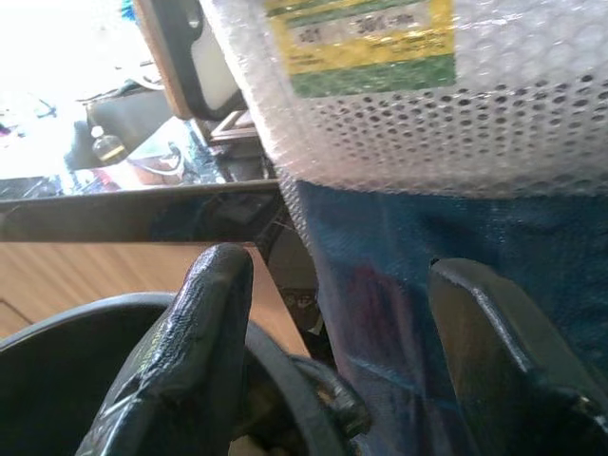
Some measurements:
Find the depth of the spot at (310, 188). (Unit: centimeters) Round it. approx. 28 centimetres
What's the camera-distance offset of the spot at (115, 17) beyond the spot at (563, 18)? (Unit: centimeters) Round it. approx. 73 centimetres
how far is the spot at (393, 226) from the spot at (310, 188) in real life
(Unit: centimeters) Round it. approx. 7 centimetres
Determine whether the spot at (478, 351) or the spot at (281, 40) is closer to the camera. the spot at (478, 351)
